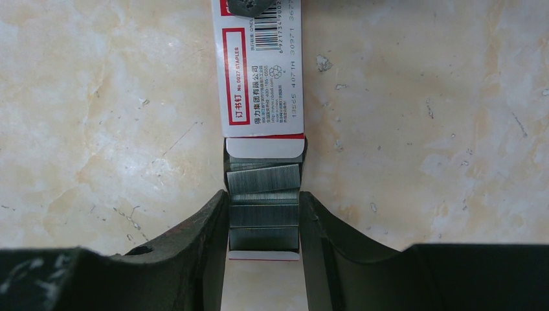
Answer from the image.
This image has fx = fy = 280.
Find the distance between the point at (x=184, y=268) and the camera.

0.061 m

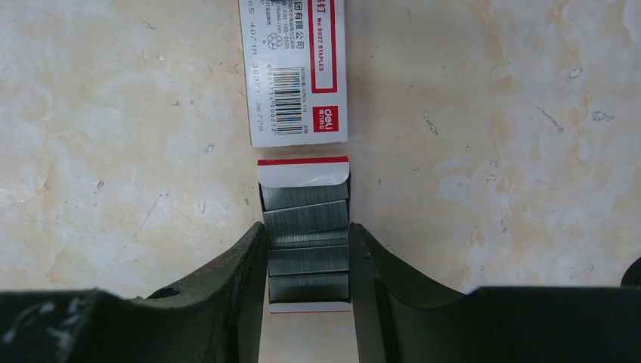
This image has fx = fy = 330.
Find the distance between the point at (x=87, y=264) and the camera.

0.149 m

